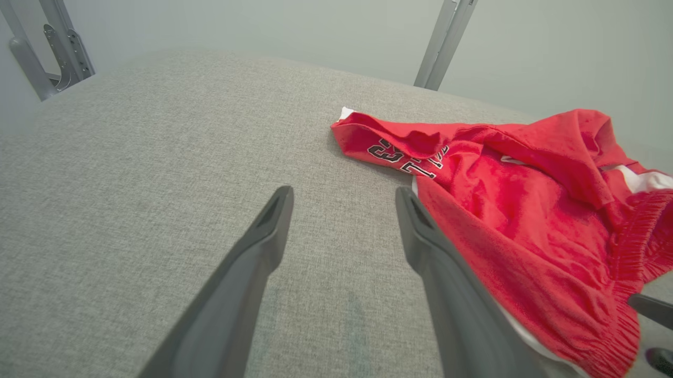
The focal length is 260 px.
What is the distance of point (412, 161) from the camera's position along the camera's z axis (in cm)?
20.1

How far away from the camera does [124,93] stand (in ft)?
0.868

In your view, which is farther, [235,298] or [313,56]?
[313,56]

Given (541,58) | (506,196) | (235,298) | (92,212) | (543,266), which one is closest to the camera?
(235,298)

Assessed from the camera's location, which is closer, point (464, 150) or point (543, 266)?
point (543, 266)

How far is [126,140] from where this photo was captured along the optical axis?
0.690 ft

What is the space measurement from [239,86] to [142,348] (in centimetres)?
26.1

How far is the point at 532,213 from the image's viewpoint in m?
0.172

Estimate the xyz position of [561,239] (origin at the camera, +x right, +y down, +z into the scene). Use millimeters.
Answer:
(162, 42, 178)

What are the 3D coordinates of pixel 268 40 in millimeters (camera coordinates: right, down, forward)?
(-175, -371, 667)

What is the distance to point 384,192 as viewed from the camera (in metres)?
0.207

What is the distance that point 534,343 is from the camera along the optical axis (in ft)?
0.447

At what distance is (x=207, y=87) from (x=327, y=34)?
18.19 inches

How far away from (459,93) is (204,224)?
754 mm

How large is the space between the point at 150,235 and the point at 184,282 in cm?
4.0

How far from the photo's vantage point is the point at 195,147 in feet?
0.702

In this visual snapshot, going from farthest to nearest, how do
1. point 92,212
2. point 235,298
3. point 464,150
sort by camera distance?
1. point 464,150
2. point 92,212
3. point 235,298

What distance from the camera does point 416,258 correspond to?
0.260 feet

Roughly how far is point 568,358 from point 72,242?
0.946 ft

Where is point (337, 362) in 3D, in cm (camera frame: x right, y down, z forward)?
(0.1, 9.4, 13.1)

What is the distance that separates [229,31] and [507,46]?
2.328 ft

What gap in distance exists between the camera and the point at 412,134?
19.3 cm

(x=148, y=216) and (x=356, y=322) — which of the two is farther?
(x=148, y=216)
